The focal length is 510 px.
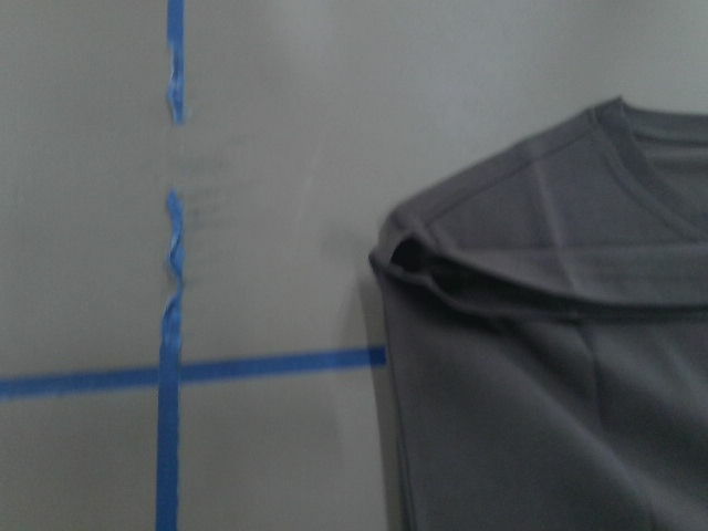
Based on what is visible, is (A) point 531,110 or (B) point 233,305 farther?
(A) point 531,110

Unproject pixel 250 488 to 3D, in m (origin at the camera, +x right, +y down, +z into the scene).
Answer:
(-0.046, 0.098, 0.228)

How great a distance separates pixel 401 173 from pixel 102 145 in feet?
0.544

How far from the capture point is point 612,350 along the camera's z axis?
0.855 feet

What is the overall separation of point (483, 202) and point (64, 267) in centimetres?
22.2

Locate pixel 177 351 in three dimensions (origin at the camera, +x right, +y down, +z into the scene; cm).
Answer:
(-8.5, 4.0, 24.7)

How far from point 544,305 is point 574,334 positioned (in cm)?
2.0

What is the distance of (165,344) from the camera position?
9.77 inches

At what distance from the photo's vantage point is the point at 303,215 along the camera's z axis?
0.277 meters

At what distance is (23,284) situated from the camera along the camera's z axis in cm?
25.3

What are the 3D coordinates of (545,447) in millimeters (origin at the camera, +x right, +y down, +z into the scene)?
(90, 84, 242)

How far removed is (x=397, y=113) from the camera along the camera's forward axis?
0.996ft

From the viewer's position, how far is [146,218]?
0.270 metres

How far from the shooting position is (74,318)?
24.9 cm

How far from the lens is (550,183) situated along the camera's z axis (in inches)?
11.52

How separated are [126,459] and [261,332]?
81 millimetres

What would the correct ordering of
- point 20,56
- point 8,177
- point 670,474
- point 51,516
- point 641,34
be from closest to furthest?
point 51,516
point 670,474
point 8,177
point 20,56
point 641,34

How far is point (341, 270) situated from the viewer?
0.876 ft

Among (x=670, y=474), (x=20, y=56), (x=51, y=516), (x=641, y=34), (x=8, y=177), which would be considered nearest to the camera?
(x=51, y=516)

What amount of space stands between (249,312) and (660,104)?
0.279m

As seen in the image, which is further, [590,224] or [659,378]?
[590,224]

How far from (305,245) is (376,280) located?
4.2 centimetres

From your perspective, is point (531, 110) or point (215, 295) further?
point (531, 110)
